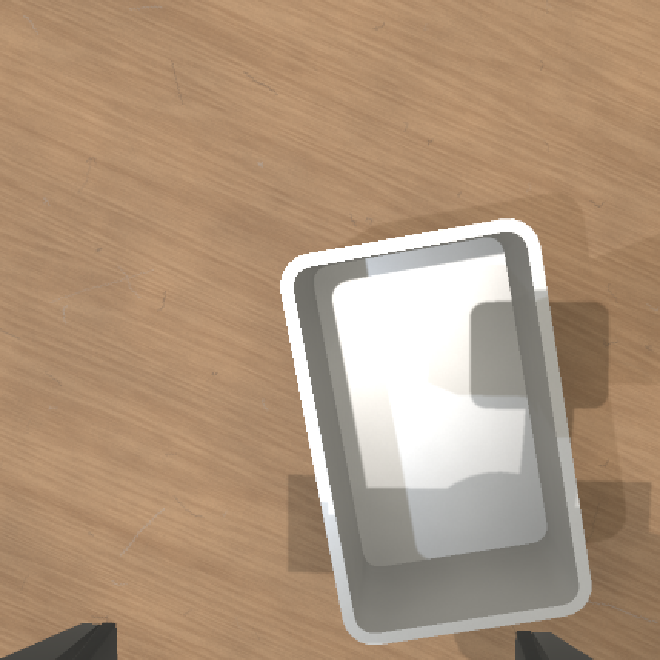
How far are the gripper fingertips from pixel (457,102)?
[A] 9.2 cm [B] 19.3 cm
[B]
To get my fingers lined up with the bin at pixel (439,431), which way and how far do I move sideways?
[A] left: 2.8 cm [B] right: 2.8 cm
[B]
Along the approach direction, how far is the bin at pixel (439,431) past the fingertips?
[A] 15.2 cm [B] 7.0 cm
[A]
If the gripper moves 9 cm in the direction it points, is it still short of pixel (334,3), or not?
[A] No [B] Yes
[B]
